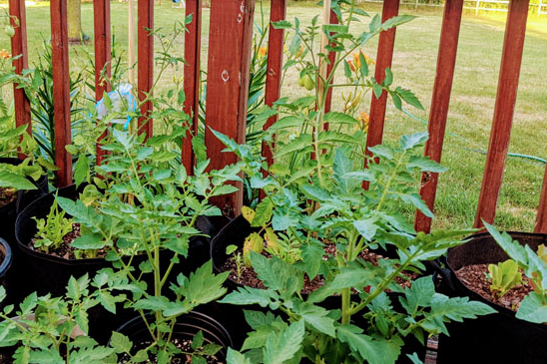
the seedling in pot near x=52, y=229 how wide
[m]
0.10 m.
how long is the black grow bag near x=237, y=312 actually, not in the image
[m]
0.48 m.
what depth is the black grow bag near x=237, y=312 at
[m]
1.38 m.
